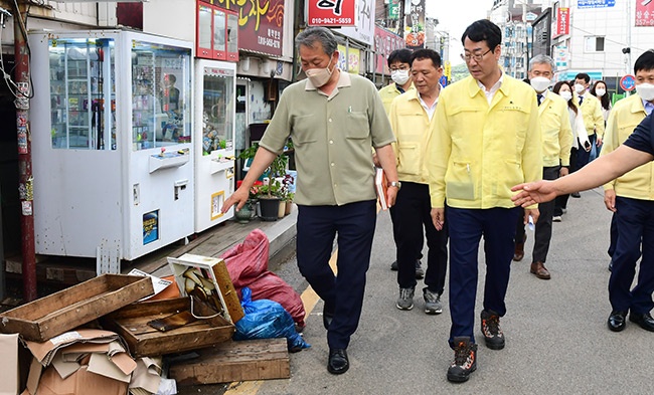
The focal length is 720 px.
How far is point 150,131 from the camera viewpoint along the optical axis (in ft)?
20.8

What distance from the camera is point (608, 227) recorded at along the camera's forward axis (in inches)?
391

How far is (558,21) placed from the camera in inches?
2143

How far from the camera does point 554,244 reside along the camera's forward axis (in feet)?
28.6

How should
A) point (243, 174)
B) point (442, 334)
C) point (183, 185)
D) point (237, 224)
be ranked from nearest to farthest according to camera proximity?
1. point (442, 334)
2. point (183, 185)
3. point (237, 224)
4. point (243, 174)

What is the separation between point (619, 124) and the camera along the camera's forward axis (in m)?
5.50

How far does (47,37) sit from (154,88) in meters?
1.02

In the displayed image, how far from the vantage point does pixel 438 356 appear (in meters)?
4.77

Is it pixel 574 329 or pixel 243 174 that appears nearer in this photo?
pixel 574 329

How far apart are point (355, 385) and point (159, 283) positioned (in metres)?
1.53

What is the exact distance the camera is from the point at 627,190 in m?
5.32

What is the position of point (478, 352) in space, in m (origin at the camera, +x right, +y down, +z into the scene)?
(1.02, 1.04, 4.82)

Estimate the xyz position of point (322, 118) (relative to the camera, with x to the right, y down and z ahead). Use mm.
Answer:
(-28, -486, 4398)

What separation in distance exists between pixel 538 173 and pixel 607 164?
4.03 ft

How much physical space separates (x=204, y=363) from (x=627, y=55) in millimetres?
46351

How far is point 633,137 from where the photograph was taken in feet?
11.1

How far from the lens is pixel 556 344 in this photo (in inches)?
197

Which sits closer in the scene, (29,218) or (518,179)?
(518,179)

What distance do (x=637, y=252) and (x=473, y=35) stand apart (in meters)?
2.16

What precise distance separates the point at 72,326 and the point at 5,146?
3116 millimetres

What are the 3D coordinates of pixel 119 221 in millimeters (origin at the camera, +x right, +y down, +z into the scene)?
(-1708, 198, 5910)

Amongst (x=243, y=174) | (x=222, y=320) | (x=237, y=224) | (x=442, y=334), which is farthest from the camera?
(x=243, y=174)

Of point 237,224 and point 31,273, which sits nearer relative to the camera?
point 31,273
